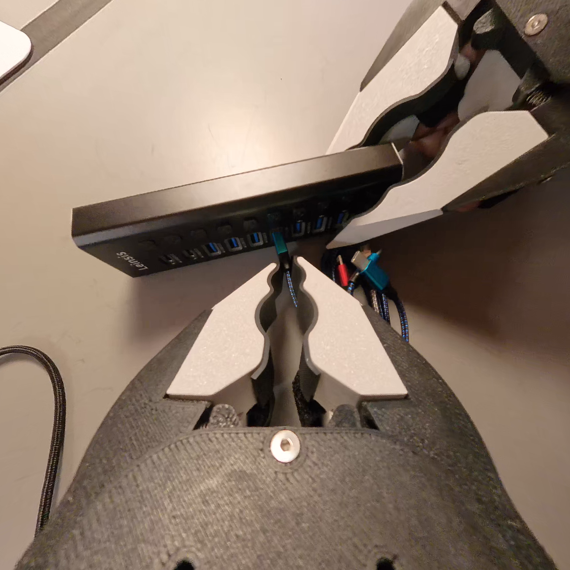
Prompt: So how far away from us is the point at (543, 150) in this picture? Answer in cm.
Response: About 9.2 centimeters.

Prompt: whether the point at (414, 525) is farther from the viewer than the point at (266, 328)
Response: No

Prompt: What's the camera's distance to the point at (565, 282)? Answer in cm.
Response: Roughly 15.5 centimeters.

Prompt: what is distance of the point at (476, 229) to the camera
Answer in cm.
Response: It's roughly 16.6 centimeters from the lens.

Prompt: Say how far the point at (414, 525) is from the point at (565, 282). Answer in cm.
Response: Close to 20.1 centimeters.

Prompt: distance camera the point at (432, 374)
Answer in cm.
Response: The camera is 6.9 centimeters from the point at (432, 374).

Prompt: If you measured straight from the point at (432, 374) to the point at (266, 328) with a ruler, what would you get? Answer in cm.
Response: It comes to 6.6 centimeters.

